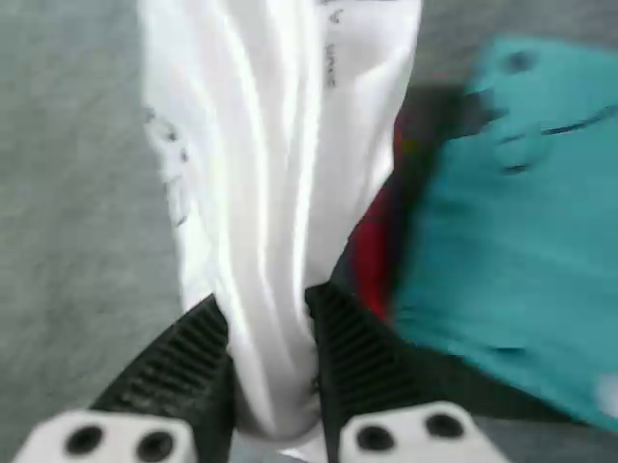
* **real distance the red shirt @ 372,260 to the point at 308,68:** 13.4 cm
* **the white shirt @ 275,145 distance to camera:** 10.9 cm
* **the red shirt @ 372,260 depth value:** 22.5 cm
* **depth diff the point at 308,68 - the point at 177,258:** -13.6 cm
